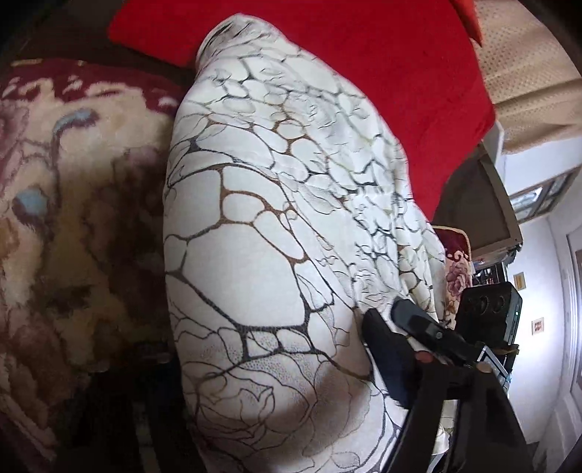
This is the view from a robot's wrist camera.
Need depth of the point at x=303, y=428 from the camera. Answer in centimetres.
Around 6.3 cm
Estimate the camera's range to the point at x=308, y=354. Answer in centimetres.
Around 7.7 cm
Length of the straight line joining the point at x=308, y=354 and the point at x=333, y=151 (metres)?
Around 0.130 m
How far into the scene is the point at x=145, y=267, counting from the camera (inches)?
Around 4.4 in
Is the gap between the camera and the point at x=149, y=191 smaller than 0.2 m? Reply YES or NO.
YES
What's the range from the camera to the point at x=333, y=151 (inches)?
Around 6.0 in
